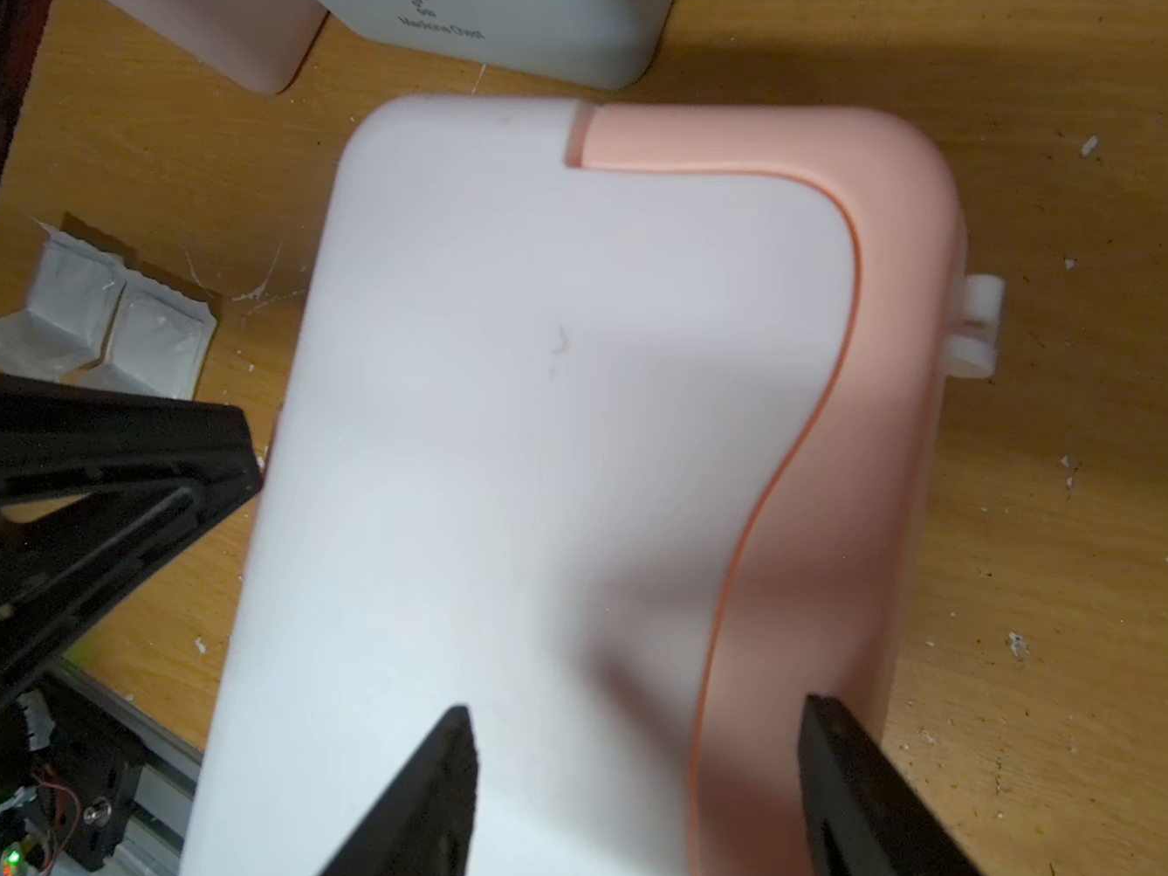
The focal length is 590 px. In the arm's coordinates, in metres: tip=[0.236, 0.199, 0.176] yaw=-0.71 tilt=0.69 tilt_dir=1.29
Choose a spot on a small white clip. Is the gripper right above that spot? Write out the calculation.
Small white clip: at (978, 325)
Going straight down, the gripper lands at: (655, 707)
Offset right in the image ~ 0.060 m
Offset up in the image ~ 0.066 m
Image right, in the arm's axes = (cos(yaw), sin(yaw)) = (cos(-0.71), sin(-0.71)) = (0.758, -0.652)
Image up, in the arm's axes = (-sin(yaw), cos(yaw)) = (0.652, 0.758)
Move = offset right * image right + offset up * image up = 0.060 * (0.758, -0.652) + 0.066 * (0.652, 0.758) = (0.089, 0.011) m
Goal = tip + move = (0.236, 0.199) + (0.089, 0.011) = (0.325, 0.210) m
Length of the move = sqrt(0.089**2 + 0.011**2) = 0.090 m
Lined up (within 0.02 m)? 0.090 >= 0.02, so no
